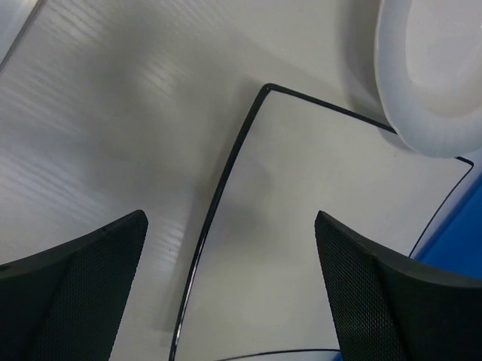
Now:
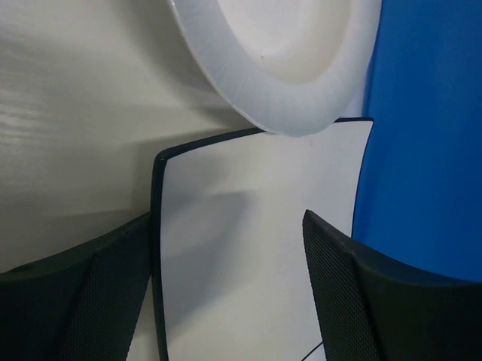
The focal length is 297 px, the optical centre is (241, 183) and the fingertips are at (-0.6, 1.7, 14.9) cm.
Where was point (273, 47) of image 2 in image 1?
[428, 80]
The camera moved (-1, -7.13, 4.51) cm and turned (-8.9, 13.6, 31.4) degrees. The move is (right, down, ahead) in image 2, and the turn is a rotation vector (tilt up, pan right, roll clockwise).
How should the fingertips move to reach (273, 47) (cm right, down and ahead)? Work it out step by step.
In image 1: (428, 80)
Lens distortion: small
With the camera's turn undone = (428, 80) rotated by (8.9, -13.6, -31.4) degrees = (266, -27)
Parallax in y = -27 − 47 = -74 px
Pixels from centre = -27 − 183 = -210 px
Depth = (focal length × move down − pixels from centre × move ahead) ÷ parallax = (297 × (-7.13) − (-210) × 4.51) ÷ (-74) = (-2117.61 − (-947.1)) ÷ (-74) = -1170.51 ÷ (-74) = 15.8 cm
Right of the camera = (x − centre x) × depth ÷ focal length = (273 − 241) × 15.8 ÷ 297 = 1.7 cm
Down from the camera = (y − centre y) × depth ÷ focal length = (47 − 183) × 15.8 ÷ 297 = -7.2 cm
From the fingertips = (right, down, depth) − fingertips = (1.7, -7.2, 15.8) − (-0.6, 1.7, 14.9) = (2.3, -8.9, 0.9) cm
Is that point where the fingertips would close? no
